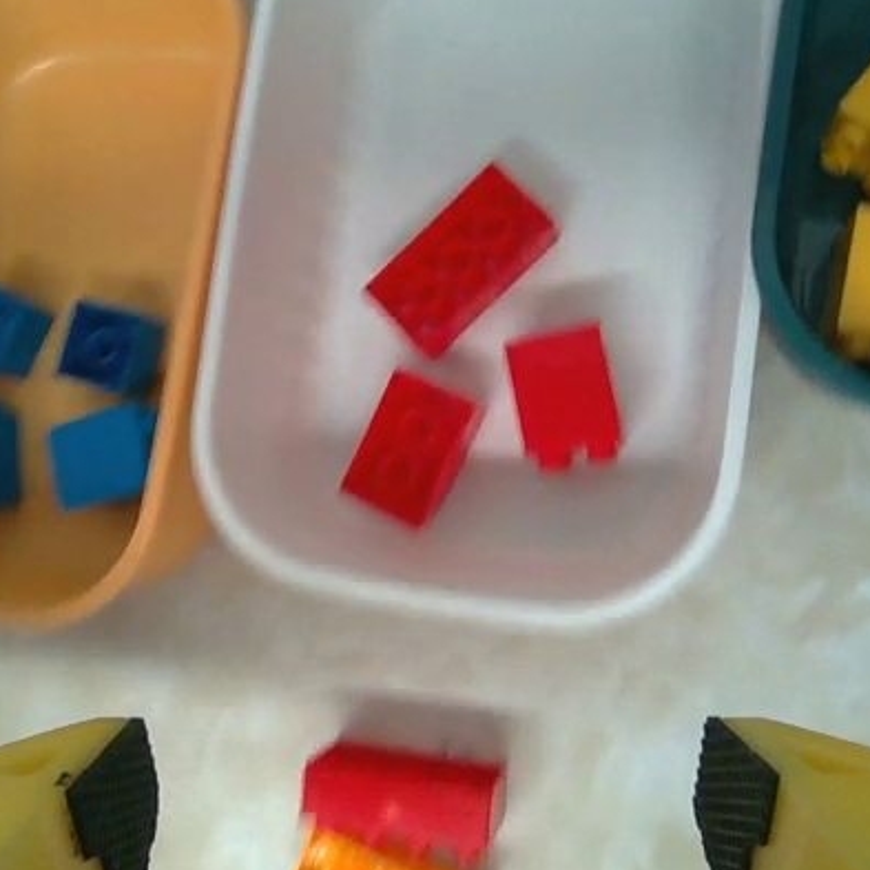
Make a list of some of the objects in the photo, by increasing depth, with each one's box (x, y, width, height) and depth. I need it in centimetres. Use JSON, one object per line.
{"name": "red toy brick", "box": [301, 742, 204, 126], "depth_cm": 27.6}
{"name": "red toy brick", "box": [507, 323, 115, 149], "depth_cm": 27.7}
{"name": "red toy brick", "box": [341, 370, 144, 157], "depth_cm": 29.7}
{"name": "red toy brick", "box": [367, 164, 191, 195], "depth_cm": 29.8}
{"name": "blue toy brick", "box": [49, 403, 108, 106], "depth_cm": 31.6}
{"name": "blue toy brick", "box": [60, 301, 104, 93], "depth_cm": 32.9}

